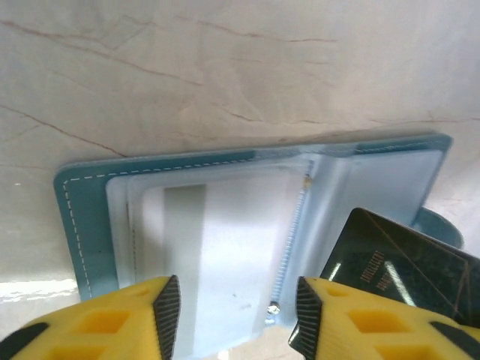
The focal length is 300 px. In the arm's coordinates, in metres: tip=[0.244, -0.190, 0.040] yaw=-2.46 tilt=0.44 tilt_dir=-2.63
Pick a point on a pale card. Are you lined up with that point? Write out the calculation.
Pale card: at (196, 248)
Where the gripper would land: (218, 258)
Error right in the picture ≈ -0.008 m
Error up in the picture ≈ 0.008 m
Picture right, in the arm's axes = (cos(yaw), sin(yaw)) = (cos(-2.46), sin(-2.46)) = (-0.777, -0.630)
Picture up, in the arm's axes = (-sin(yaw), cos(yaw)) = (0.630, -0.777)
Move = error right × picture right + error up × picture up = -0.008 × (-0.777, -0.630) + 0.008 × (0.630, -0.777) = (0.011, -0.001) m
Target = tip + move = (0.244, -0.190) + (0.011, -0.001) = (0.255, -0.191) m
Length of the move = √(0.011² + (-0.001)²) = 0.011 m
Lined up (within 0.02 m)? 0.011 < 0.02, so yes
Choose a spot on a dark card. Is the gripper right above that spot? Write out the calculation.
Dark card: at (397, 271)
Where the gripper would land: (218, 258)
Error right in the picture ≈ 0.052 m
Error up in the picture ≈ 0.002 m
Picture right, in the arm's axes = (cos(yaw), sin(yaw)) = (cos(-2.46), sin(-2.46)) = (-0.777, -0.630)
Picture up, in the arm's axes = (-sin(yaw), cos(yaw)) = (0.630, -0.777)
Move = error right × picture right + error up × picture up = 0.052 × (-0.777, -0.630) + 0.002 × (0.630, -0.777) = (-0.039, -0.034) m
Target = tip + move = (0.244, -0.190) + (-0.039, -0.034) = (0.205, -0.224) m
Length of the move = √((-0.039)² + (-0.034)²) = 0.052 m
Lined up (within 0.02 m)? 0.052 ≥ 0.02, so no
